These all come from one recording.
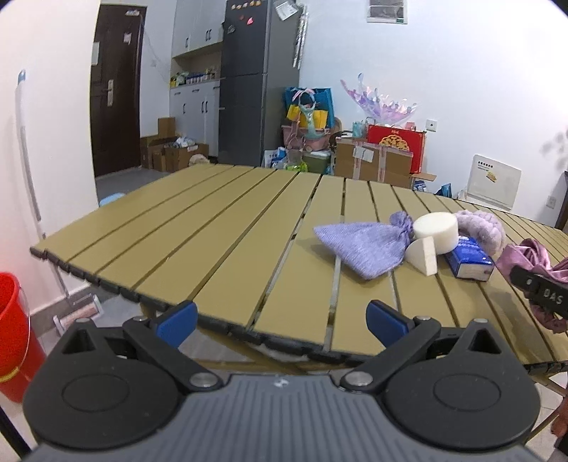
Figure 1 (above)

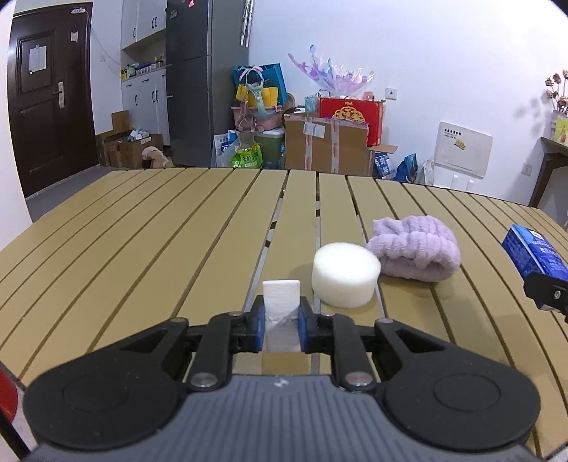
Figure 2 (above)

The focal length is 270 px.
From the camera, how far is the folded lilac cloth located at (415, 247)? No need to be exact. 22 cm
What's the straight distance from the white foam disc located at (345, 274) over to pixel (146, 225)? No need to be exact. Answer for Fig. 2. 28 cm
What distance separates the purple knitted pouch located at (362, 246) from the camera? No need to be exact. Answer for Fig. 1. 28 cm
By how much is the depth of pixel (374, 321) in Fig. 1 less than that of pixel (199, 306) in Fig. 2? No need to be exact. 10 cm
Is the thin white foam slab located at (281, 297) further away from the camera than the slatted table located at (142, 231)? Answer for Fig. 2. no
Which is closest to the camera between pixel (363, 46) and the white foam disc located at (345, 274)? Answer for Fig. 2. the white foam disc located at (345, 274)
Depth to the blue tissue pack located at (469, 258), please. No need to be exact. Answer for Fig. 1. 26 cm
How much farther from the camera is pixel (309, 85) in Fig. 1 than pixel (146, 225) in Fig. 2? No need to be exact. 184 cm
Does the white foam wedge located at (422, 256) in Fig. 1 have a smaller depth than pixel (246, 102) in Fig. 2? yes
